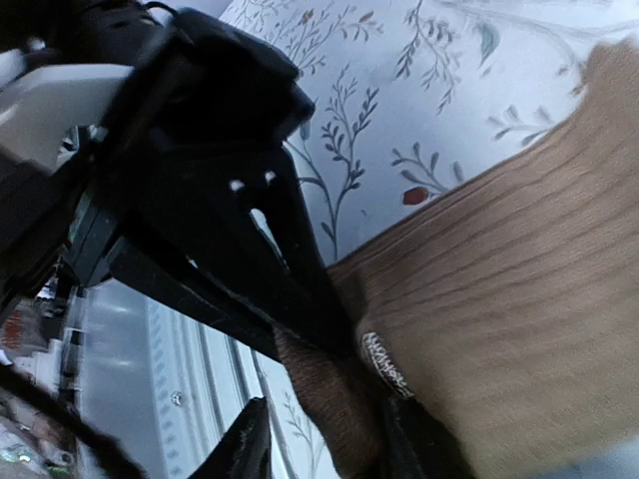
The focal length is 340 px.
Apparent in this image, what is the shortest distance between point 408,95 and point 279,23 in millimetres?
210

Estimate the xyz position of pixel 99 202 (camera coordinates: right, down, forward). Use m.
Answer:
(-0.065, -0.010, 0.085)

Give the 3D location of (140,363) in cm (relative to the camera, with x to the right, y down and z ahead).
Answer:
(-15.9, 11.1, 25.6)

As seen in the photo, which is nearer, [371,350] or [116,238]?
[116,238]

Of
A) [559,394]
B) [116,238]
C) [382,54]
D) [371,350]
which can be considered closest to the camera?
[559,394]

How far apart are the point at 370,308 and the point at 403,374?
0.027 metres

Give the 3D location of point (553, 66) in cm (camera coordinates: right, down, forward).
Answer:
(8.2, -6.0, 9.0)

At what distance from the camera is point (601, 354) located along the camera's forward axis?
2.45 inches

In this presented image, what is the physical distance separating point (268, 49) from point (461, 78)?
76 mm

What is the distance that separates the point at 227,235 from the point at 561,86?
11.6 centimetres

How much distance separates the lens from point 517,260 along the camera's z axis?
86 millimetres

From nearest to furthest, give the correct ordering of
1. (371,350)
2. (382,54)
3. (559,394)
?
(559,394), (371,350), (382,54)

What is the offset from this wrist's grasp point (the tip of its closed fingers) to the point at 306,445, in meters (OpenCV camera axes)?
(-0.007, 0.030, 0.024)

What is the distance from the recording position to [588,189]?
2.96 inches

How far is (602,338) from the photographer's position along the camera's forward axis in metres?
0.063

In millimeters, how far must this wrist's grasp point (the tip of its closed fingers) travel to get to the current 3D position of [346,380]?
13

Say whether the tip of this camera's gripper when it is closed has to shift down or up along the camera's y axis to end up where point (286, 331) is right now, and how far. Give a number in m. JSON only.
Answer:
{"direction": "up", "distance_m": 0.024}

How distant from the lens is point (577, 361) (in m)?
0.066

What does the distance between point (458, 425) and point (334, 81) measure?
0.568ft

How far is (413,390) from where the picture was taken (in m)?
0.095

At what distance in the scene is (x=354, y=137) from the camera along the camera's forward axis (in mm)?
151

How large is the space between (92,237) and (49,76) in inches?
2.05

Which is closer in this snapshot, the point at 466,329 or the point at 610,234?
the point at 610,234

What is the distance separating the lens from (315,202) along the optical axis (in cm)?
15.7

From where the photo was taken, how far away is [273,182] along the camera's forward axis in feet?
0.384

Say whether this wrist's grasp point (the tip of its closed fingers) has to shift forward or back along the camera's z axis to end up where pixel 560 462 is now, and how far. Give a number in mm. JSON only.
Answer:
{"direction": "back", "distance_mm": 34}

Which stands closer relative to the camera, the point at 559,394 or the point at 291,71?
the point at 559,394
